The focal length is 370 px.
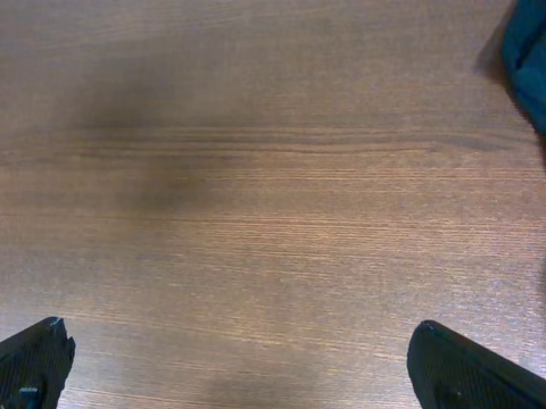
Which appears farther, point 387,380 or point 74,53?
point 74,53

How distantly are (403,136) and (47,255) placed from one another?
381 millimetres

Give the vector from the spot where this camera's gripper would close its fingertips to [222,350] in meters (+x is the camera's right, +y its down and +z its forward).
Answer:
(-0.036, 0.094, 0.226)

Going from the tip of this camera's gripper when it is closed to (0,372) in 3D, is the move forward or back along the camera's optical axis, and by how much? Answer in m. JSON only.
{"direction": "back", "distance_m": 0.030}

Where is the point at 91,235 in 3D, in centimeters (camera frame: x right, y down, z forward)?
(-19.1, 3.3, 37.1)

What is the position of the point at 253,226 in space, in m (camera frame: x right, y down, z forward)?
(-0.020, 0.021, 0.352)

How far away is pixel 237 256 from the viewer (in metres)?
0.345

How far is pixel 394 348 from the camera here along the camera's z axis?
306 mm

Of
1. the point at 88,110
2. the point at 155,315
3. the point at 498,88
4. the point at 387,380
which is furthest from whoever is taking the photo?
the point at 88,110

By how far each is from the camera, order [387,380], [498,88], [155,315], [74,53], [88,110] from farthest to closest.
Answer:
1. [74,53]
2. [88,110]
3. [498,88]
4. [155,315]
5. [387,380]

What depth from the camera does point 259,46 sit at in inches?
16.58

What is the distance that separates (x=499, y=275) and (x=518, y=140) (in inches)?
4.89

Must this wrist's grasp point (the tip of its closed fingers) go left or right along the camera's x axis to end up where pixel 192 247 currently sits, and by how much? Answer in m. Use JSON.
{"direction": "left", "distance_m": 0.069}

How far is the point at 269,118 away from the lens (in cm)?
38.8

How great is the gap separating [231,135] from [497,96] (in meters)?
0.256

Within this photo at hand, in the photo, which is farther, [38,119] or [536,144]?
[38,119]

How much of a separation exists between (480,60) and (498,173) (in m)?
0.119

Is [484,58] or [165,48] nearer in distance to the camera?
[484,58]

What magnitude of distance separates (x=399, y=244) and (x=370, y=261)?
0.029 metres

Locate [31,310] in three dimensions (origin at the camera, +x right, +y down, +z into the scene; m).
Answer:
(-0.246, 0.109, 0.353)

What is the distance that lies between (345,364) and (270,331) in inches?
2.60

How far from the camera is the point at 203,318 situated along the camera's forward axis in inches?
13.02

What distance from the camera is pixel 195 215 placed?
0.363 meters

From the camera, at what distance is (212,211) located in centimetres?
36.2

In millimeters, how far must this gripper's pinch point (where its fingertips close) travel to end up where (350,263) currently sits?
249

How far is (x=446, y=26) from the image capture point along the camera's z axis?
0.395 m

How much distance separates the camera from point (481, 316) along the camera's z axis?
1.003 feet
